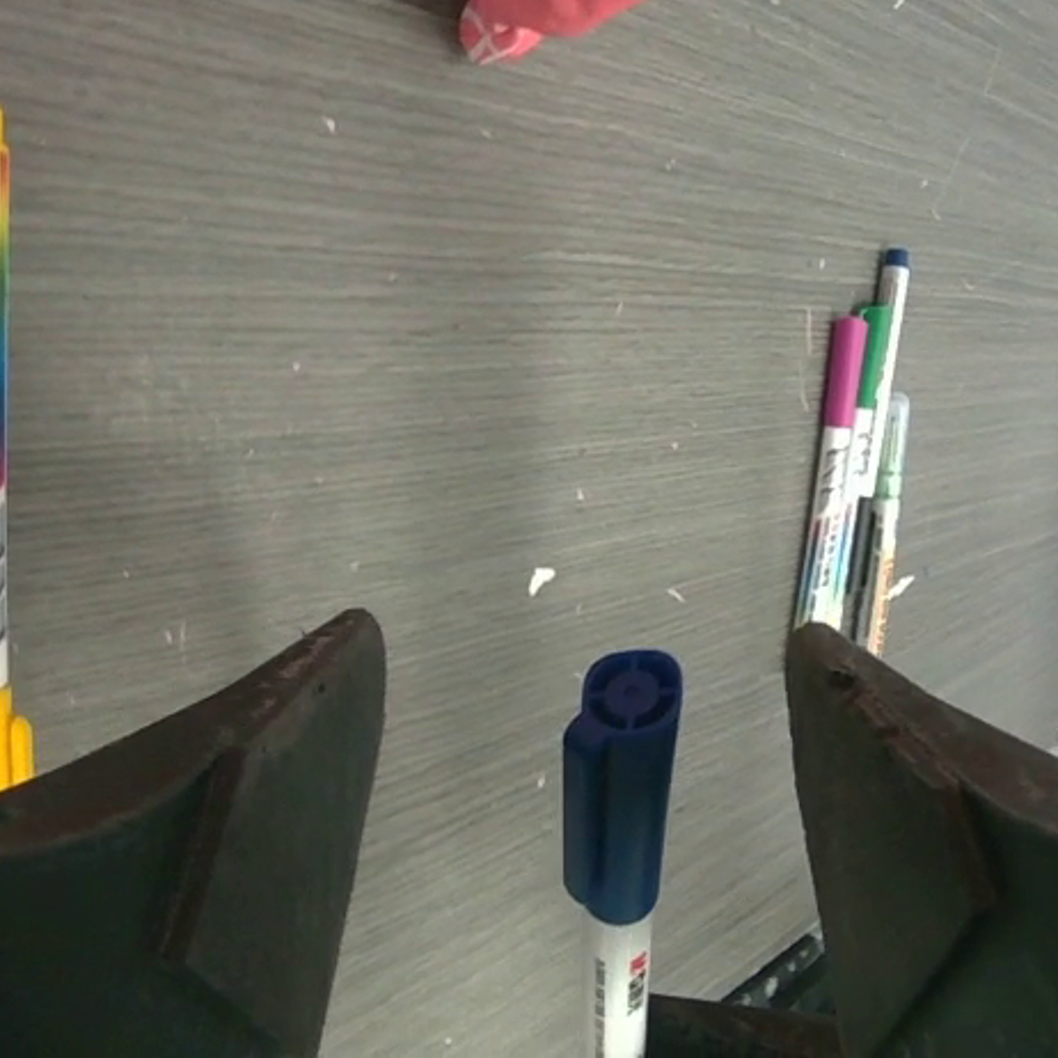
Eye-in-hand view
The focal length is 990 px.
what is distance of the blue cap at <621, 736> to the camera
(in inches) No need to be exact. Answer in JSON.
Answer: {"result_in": 4}
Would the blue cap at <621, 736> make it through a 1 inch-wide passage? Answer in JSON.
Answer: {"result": true}
